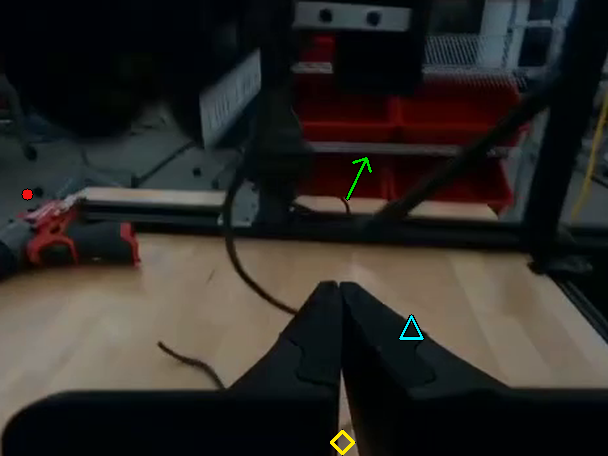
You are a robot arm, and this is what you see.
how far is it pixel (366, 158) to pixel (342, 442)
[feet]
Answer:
5.8 ft
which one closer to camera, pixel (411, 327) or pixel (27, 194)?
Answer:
Pixel (411, 327)
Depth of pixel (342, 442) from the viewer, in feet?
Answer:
1.0 ft
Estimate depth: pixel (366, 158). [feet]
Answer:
6.5 ft
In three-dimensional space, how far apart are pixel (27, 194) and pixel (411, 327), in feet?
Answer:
11.6 ft
